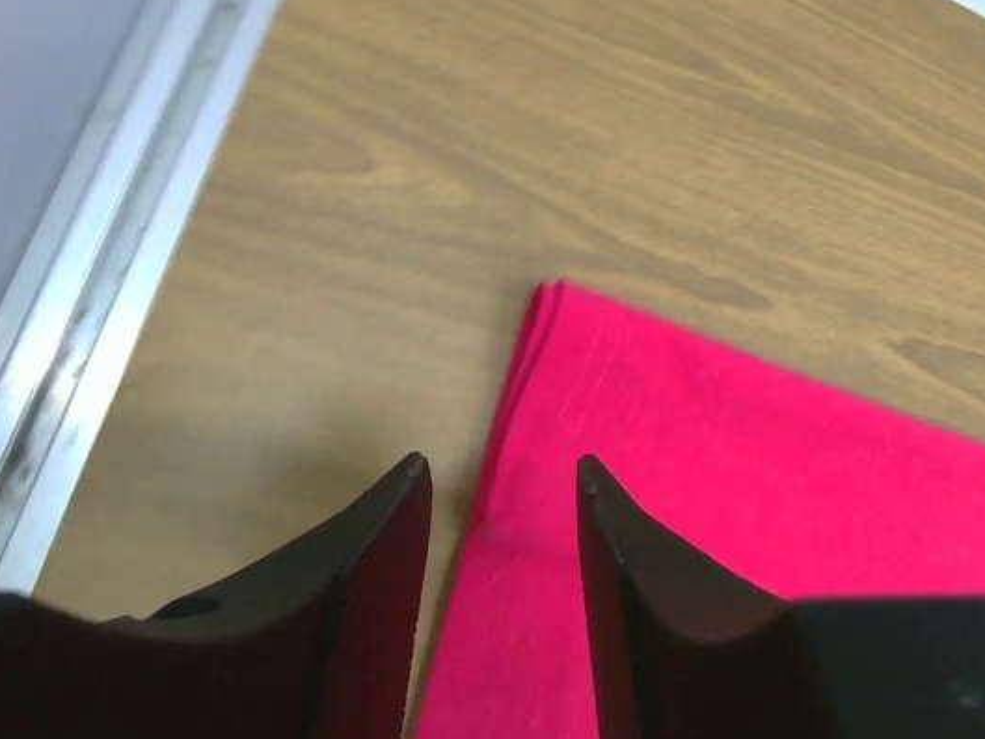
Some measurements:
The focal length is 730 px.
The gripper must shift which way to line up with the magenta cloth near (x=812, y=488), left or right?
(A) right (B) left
(A)
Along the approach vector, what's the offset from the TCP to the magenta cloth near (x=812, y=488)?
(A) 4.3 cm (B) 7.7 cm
(A)
